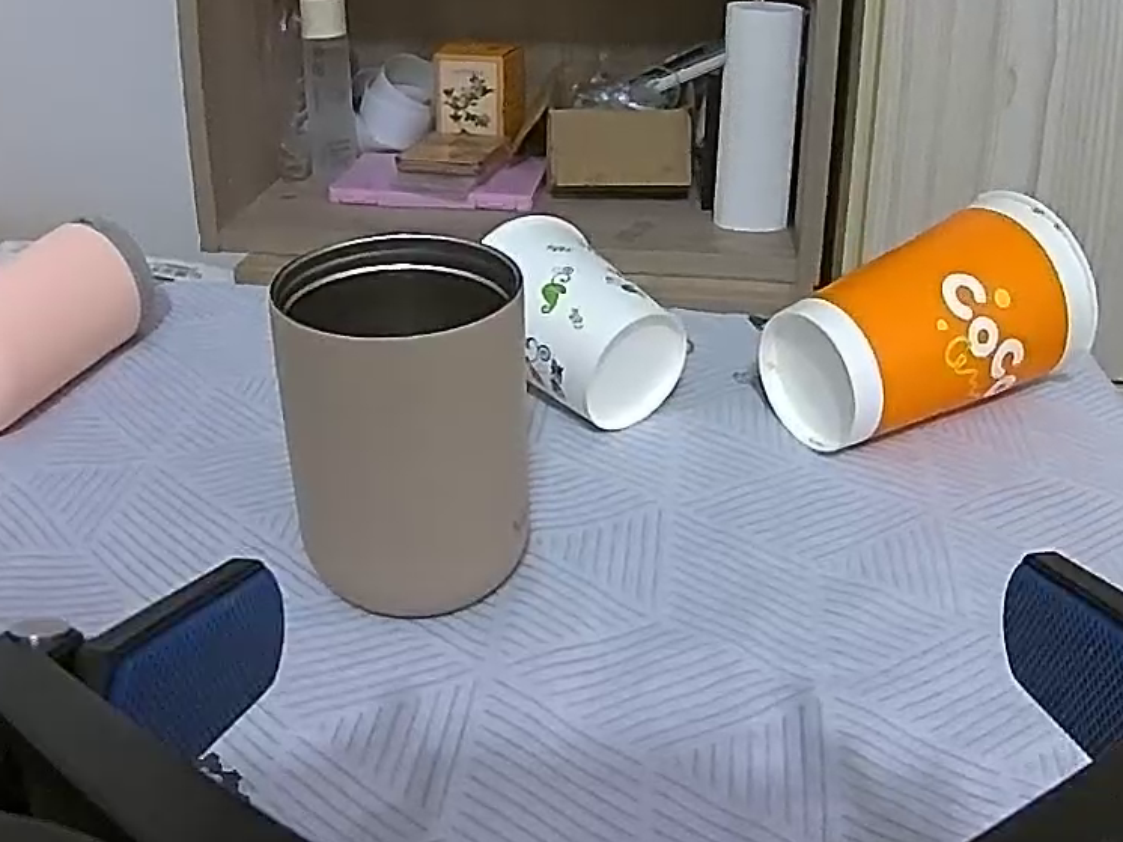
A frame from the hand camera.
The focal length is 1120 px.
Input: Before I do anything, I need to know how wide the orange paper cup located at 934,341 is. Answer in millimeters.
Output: 71 mm
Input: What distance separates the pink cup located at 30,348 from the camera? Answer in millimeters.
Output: 414 mm
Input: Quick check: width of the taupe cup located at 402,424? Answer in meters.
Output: 0.07 m
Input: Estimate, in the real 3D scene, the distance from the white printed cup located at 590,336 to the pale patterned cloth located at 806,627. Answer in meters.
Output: 0.14 m
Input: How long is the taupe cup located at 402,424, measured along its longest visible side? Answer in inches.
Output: 5 in
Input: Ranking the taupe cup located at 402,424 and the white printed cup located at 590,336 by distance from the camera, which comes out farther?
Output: the white printed cup
